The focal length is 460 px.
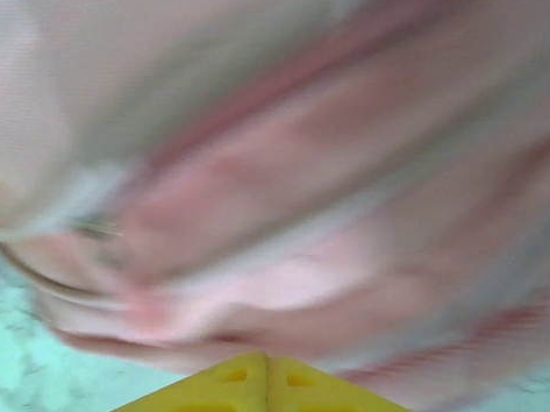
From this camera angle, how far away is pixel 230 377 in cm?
8.1

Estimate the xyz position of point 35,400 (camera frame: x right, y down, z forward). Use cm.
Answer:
(-14.6, 11.9, 27.4)

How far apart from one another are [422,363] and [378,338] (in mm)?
29

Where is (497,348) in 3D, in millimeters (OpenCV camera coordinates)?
(96, 62, 199)

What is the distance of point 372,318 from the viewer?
18.8cm

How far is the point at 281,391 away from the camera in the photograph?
2.93 inches

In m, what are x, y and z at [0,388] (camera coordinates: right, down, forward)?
(-0.172, 0.114, 0.281)

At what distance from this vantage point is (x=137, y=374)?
0.255m

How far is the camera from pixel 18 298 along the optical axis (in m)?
0.279

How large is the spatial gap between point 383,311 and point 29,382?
223 millimetres

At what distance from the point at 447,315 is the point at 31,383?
244 mm

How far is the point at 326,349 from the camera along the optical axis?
193 millimetres

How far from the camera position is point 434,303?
0.612ft

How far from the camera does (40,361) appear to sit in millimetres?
274

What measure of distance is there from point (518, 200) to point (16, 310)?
11.09 inches

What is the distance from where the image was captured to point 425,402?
0.206m

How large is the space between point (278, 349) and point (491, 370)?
3.71 inches

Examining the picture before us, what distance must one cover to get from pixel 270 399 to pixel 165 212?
0.338ft
